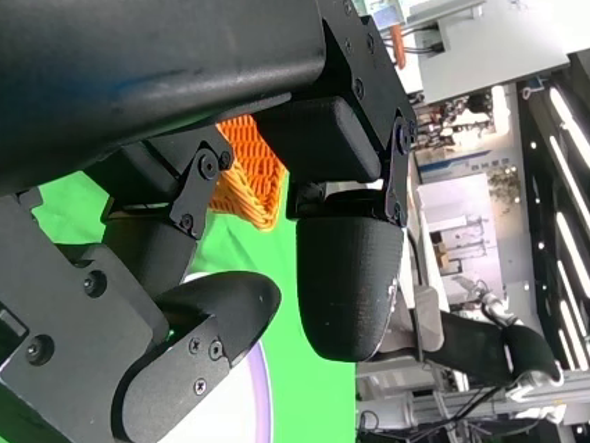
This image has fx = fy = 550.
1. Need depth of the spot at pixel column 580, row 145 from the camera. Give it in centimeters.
Around 489.8 centimeters
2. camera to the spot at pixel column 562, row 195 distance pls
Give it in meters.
Around 4.994 meters
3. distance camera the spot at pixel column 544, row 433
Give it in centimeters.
Around 267.5 centimeters
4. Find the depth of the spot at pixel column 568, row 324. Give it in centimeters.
Around 513.9 centimeters
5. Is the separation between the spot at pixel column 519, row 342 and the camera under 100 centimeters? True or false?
False
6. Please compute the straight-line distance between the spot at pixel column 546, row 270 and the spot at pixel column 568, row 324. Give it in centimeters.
Around 58.4 centimeters
